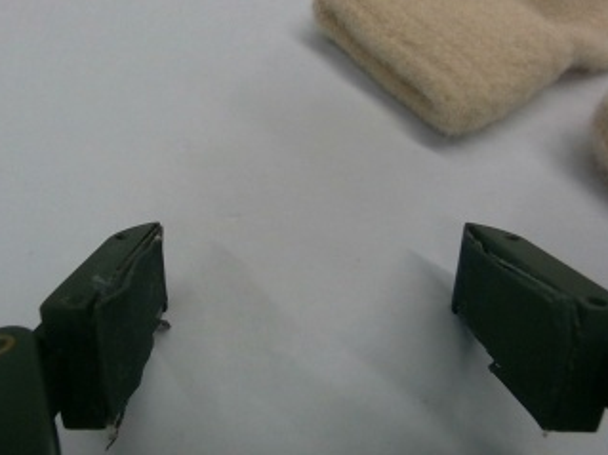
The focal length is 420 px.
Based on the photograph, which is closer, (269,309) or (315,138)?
(269,309)

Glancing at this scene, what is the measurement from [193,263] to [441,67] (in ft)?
0.308

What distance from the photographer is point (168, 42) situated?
0.498ft

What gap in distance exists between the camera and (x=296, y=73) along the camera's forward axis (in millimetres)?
148

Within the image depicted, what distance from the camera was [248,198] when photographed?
12.1 cm

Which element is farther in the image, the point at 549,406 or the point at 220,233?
the point at 220,233

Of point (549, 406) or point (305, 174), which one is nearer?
point (549, 406)

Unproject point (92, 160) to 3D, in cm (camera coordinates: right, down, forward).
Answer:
(-6.5, -2.1, 12.3)

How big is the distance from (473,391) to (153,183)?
101 millimetres

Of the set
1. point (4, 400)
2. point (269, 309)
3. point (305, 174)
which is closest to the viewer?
point (4, 400)

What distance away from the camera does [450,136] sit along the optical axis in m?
0.138

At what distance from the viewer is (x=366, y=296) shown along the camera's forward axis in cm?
10.9

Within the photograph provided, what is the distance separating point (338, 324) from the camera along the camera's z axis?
0.344ft

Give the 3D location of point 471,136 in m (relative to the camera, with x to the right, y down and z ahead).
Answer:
(0.054, -0.030, 0.139)

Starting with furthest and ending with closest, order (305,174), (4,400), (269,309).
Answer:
1. (305,174)
2. (269,309)
3. (4,400)

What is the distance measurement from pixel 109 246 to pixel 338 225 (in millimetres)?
63

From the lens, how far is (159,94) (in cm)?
13.9

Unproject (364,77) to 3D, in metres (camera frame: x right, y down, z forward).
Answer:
(0.021, -0.054, 0.149)

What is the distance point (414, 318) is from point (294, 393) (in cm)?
3.5

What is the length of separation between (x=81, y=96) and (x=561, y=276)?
145mm

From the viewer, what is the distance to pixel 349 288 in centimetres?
11.0

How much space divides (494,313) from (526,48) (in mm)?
95

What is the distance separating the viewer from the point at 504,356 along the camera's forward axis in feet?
0.254
